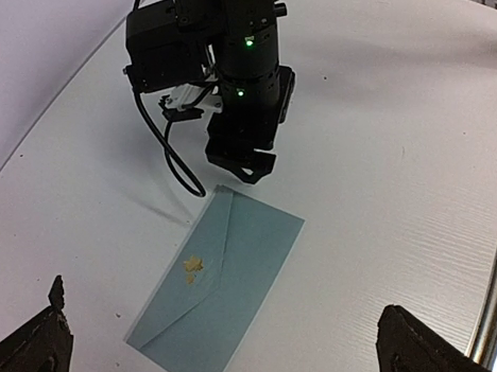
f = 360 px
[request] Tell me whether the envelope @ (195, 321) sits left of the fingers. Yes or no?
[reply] Yes.
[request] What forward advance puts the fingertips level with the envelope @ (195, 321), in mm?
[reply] 181 mm.
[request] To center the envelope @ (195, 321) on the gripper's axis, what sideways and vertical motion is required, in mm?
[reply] Left by 34 mm; down by 236 mm.
